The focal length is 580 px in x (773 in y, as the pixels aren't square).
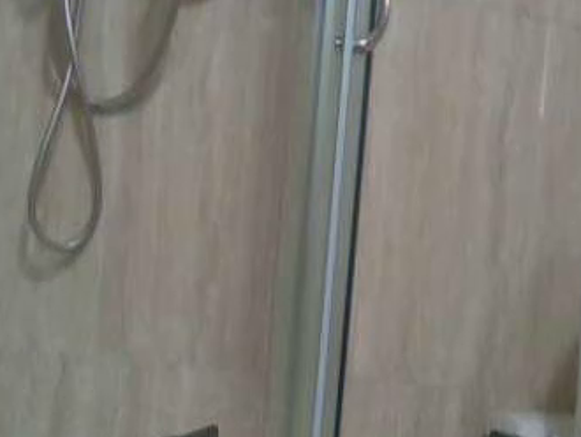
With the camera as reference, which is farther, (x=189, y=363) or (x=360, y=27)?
(x=189, y=363)

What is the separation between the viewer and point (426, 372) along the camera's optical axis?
1115mm

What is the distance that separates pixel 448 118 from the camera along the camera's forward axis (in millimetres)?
1121

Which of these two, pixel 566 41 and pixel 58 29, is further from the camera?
pixel 566 41

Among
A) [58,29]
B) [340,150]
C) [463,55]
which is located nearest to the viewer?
[340,150]

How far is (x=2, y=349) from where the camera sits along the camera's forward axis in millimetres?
1018

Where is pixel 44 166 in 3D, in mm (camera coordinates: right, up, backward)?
(-422, 67, -1027)

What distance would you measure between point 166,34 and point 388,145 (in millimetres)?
437

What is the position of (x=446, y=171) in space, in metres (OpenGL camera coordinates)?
(0.312, 0.070, -1.120)

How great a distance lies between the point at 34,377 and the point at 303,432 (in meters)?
0.56

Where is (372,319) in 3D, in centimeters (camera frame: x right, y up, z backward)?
(16.3, -14.7, -110.3)

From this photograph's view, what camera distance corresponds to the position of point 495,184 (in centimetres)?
113.4

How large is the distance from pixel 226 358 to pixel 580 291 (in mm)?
734

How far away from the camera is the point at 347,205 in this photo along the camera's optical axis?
717 mm

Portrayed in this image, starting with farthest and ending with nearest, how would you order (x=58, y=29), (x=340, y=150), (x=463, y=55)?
(x=463, y=55), (x=58, y=29), (x=340, y=150)

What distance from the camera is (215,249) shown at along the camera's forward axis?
106.3cm

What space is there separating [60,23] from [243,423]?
2.041 ft

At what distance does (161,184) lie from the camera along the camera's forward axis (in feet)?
3.45

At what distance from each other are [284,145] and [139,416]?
1.492 feet

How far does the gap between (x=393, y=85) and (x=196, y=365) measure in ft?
1.79

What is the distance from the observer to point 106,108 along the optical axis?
1039 millimetres

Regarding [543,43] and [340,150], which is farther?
[543,43]

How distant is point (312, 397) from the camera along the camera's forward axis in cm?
70.2
